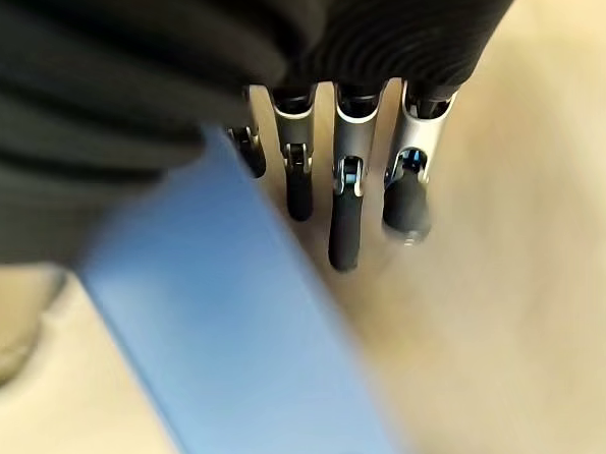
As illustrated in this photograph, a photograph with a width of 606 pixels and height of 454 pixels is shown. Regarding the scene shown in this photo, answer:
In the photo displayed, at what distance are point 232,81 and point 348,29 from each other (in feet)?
0.081

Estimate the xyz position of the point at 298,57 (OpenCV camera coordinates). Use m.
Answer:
(-0.001, -0.035, 0.068)

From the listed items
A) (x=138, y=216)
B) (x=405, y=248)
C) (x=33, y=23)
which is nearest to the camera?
(x=33, y=23)

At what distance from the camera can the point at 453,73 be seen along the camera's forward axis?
81 millimetres

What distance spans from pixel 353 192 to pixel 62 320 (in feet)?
0.573

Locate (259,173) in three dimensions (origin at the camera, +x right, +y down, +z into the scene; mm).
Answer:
(-17, -21, 127)

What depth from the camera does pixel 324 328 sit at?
0.094 m

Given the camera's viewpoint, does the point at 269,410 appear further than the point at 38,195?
Yes

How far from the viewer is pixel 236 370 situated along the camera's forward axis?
92 millimetres

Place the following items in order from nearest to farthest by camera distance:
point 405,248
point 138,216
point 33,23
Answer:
1. point 33,23
2. point 138,216
3. point 405,248

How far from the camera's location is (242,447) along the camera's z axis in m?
0.092

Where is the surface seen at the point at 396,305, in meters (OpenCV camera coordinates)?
(0.042, 0.035, 0.144)

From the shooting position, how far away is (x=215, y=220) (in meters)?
0.091

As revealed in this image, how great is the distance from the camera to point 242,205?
0.299 ft

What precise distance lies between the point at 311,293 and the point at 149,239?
1.95 inches

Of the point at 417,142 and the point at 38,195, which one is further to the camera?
the point at 417,142

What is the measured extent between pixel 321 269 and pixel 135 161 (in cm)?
10.3

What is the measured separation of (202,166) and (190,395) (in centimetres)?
6.7

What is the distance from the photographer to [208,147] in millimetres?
87

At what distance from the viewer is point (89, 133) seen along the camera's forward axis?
0.181 ft

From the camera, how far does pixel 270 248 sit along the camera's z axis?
9.2 cm

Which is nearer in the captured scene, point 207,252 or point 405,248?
point 207,252

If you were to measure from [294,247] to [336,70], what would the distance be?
90 millimetres
